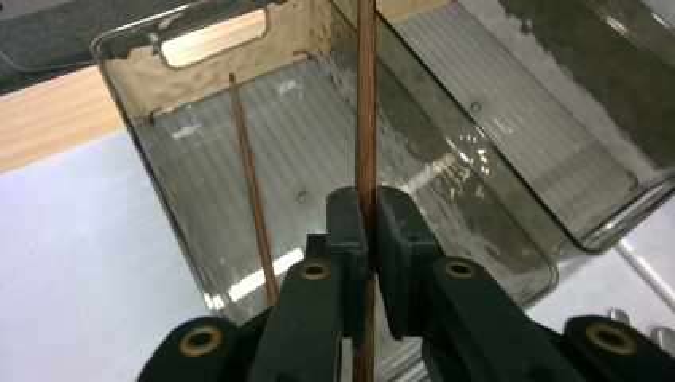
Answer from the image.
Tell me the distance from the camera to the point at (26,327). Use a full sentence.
The depth at the point at (26,327) is 214 mm.
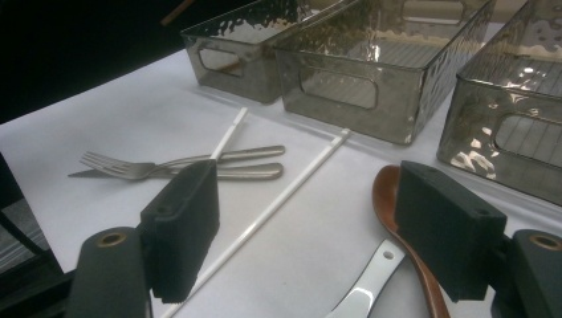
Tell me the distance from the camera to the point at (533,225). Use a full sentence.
The depth at the point at (533,225) is 190 mm.
